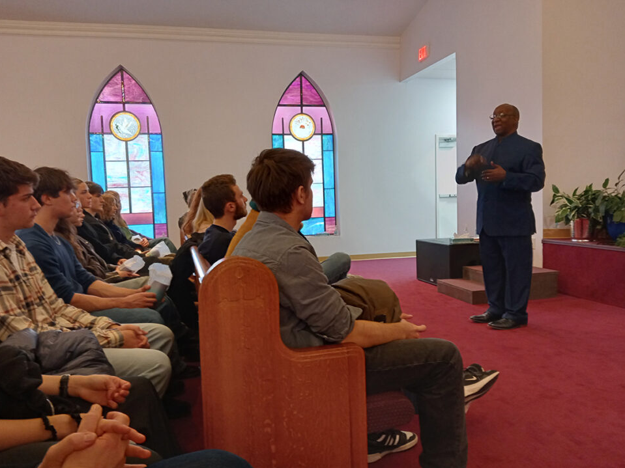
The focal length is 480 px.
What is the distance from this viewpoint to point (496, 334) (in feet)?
11.2

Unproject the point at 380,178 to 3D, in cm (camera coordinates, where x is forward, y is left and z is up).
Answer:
(824, -115, 94)

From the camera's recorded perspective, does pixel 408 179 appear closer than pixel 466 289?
No

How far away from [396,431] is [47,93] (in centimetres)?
717

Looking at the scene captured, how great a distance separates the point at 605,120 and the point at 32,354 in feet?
18.6

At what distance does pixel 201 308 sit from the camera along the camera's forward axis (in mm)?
1240

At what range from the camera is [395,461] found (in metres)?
1.80

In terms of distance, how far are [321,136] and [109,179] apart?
3480 millimetres

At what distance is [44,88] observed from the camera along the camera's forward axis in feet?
23.0

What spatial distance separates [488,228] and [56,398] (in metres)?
3.12

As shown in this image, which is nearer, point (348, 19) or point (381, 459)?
point (381, 459)

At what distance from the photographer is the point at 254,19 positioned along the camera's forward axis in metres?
7.35

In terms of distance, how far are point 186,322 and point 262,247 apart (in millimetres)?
1893

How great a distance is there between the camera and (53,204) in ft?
7.33

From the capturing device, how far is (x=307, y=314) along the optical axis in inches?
51.2

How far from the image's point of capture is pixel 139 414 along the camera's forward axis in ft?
4.43

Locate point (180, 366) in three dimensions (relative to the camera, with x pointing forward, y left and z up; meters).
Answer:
(2.43, 0.67, -0.67)

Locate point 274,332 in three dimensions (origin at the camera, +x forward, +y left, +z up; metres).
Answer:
(1.27, 0.10, -0.26)

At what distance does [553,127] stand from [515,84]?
705 mm

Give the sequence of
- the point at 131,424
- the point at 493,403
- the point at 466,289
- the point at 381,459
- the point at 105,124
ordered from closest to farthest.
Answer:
1. the point at 131,424
2. the point at 381,459
3. the point at 493,403
4. the point at 466,289
5. the point at 105,124

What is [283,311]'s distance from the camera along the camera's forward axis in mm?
1343

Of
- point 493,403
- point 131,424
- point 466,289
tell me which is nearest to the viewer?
point 131,424

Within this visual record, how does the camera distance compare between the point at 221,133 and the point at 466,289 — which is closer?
the point at 466,289
